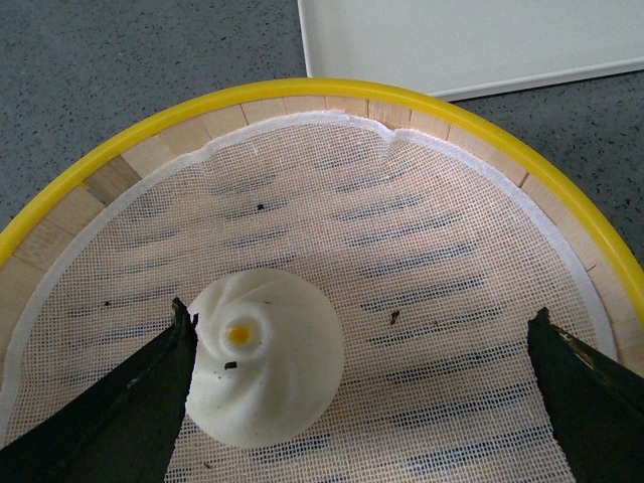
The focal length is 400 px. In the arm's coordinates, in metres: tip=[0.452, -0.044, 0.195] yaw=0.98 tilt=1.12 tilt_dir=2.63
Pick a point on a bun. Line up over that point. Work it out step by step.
Bun: at (264, 356)
Where the gripper would land: (362, 380)
Offset right in the picture ≈ -0.026 m
Offset up in the picture ≈ -0.002 m
Picture right, in the arm's axes = (cos(yaw), sin(yaw)) = (cos(0.98), sin(0.98)) = (0.557, 0.830)
Picture up, in the arm's axes = (-sin(yaw), cos(yaw)) = (-0.830, 0.557)
Move = offset right × picture right + offset up × picture up = -0.026 × (0.557, 0.830) + (-0.002) × (-0.830, 0.557) = (-0.013, -0.023) m
New position = tip + move = (0.452, -0.044) + (-0.013, -0.023) = (0.439, -0.067) m
Distance to move = √((-0.013)² + (-0.023)²) = 0.026 m
Lined up already (within 0.02 m)? 0.026 ≥ 0.02, so no
